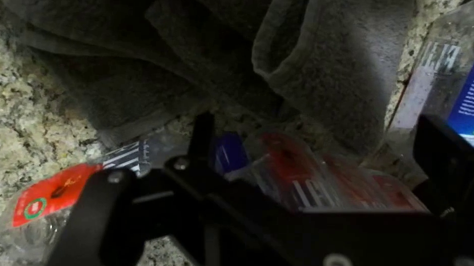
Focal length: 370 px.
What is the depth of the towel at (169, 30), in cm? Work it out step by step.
True size ≈ 26.4 cm
Opposite edges: (15, 30), (406, 30)
Size in pixels = 406 - 15 = 391 px
Depth = focal length · true size / size in pixels = 370 · 26.4 / 391 = 25.0 cm
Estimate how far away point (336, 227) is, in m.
0.090
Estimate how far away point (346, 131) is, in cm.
21.4
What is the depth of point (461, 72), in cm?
29.0
